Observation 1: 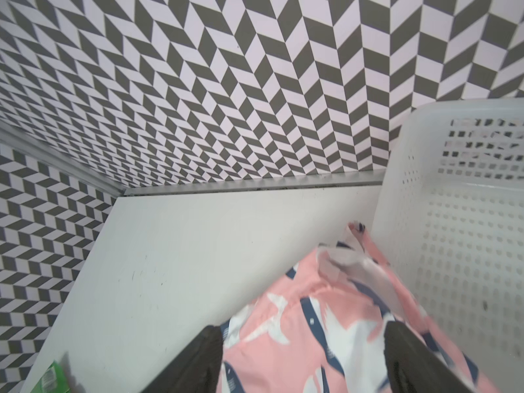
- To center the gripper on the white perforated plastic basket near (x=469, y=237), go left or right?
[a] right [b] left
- [a] right
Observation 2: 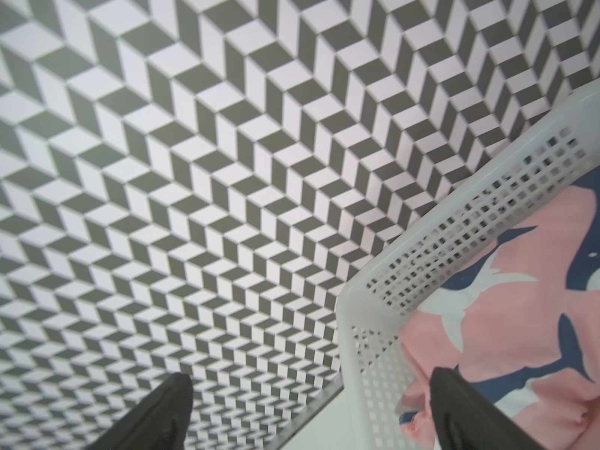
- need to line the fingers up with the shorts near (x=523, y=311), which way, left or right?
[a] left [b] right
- [b] right
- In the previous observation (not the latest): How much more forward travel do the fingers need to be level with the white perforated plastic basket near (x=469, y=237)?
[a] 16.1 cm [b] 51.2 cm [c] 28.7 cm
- [a] 16.1 cm
